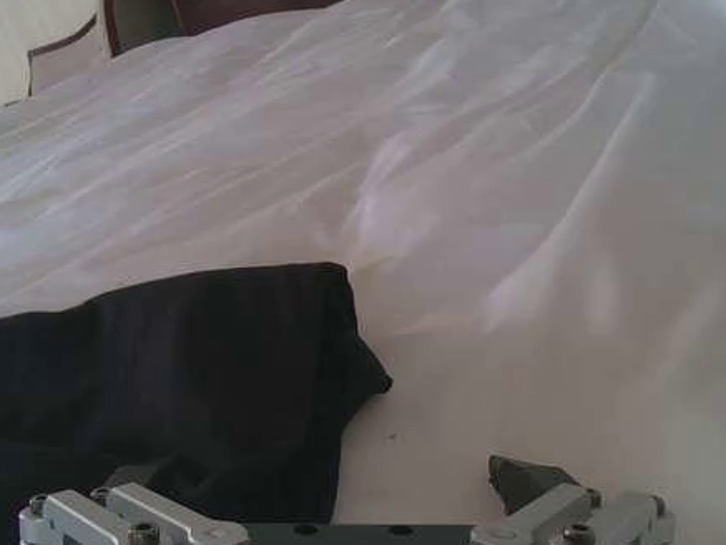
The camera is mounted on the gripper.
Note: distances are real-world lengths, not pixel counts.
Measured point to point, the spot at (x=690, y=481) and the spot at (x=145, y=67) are 1296 millimeters apart.
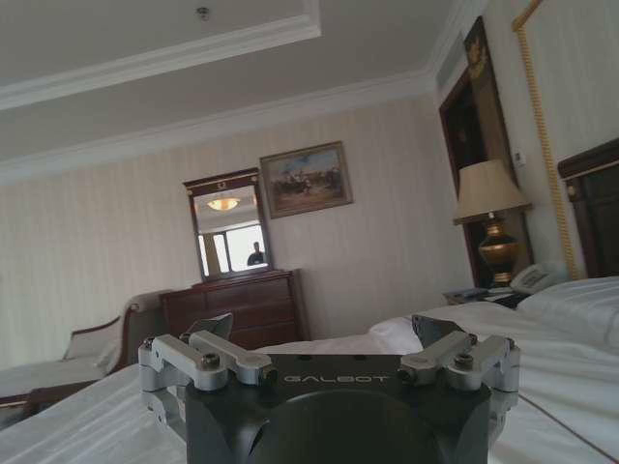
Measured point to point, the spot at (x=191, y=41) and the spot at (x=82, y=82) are 867 millimeters apart.
